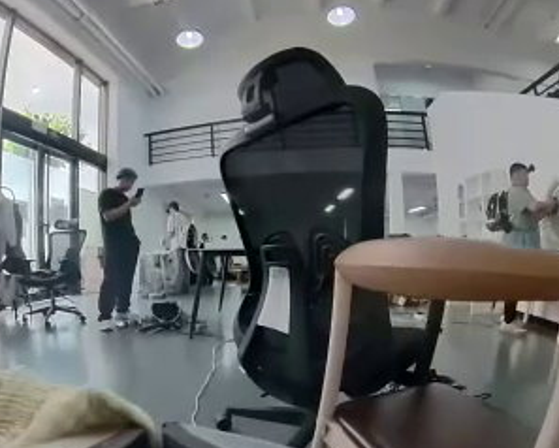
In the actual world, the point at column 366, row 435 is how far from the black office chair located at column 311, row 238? The distance is about 1.5 ft.
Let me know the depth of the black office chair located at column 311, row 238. Somewhere near 2.4 ft.
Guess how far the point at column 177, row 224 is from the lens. Roughly 15.9 ft from the viewpoint.
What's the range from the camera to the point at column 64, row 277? About 7.5 ft from the camera.
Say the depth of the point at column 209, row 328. 8.2 ft.
